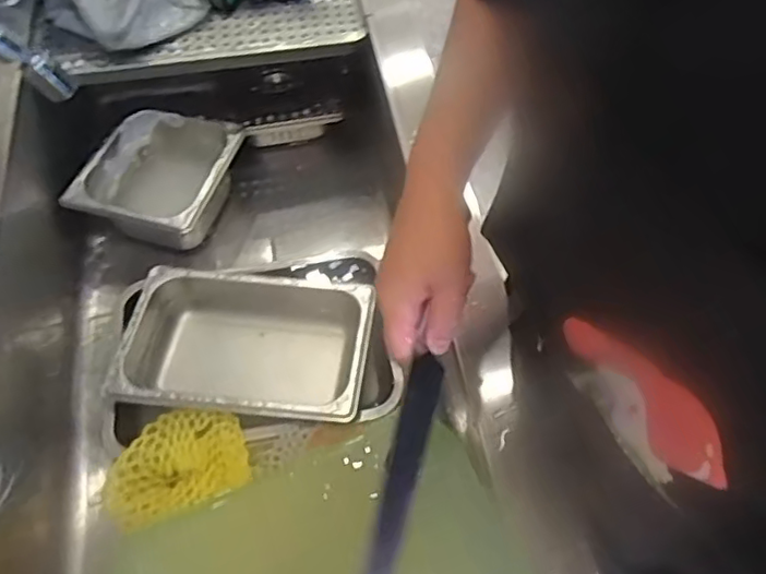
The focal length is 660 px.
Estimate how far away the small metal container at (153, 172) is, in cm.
83.5
